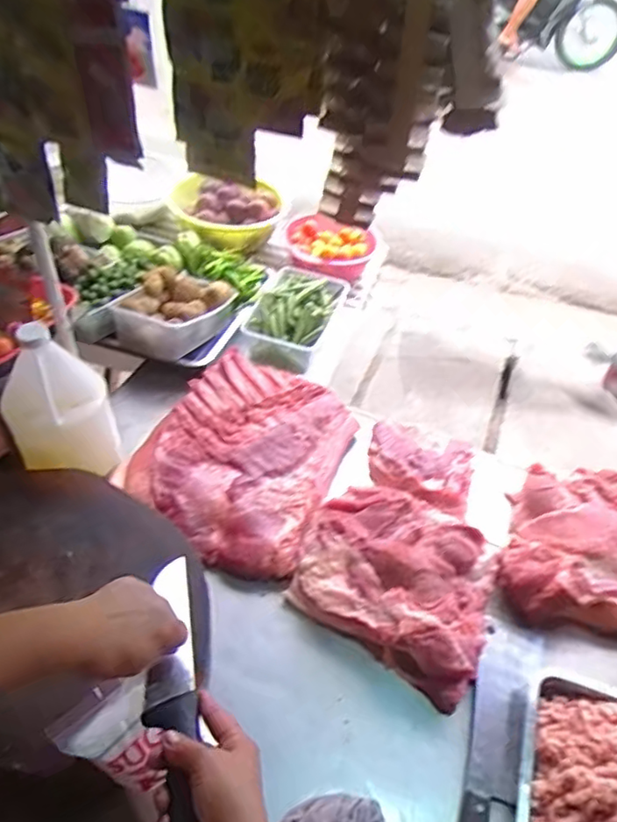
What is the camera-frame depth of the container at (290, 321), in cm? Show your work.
Opposite edges: (313, 272), (266, 365)
True size across the line of sight ~ 21.4 cm
Apparent size = sqrt((313 - 266)**2 + (365 - 272)**2) = 104 px
Focal length ~ 610 px
Distance = focal length * true size / apparent size = 610 * 21.4 / 104 = 125.5 cm
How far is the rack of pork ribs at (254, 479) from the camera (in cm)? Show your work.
Opposite edges: (292, 373), (206, 565)
True size across the line of sight ~ 34.8 cm
Apparent size = sqrt((292 - 206)**2 + (565 - 373)**2) = 210 px
Distance = focal length * true size / apparent size = 610 * 34.8 / 210 = 101.1 cm
